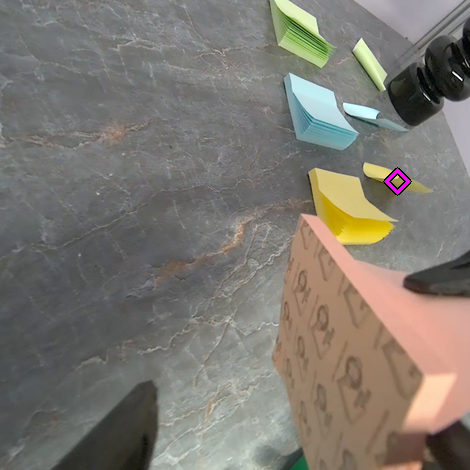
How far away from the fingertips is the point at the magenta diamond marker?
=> 38.1 centimeters
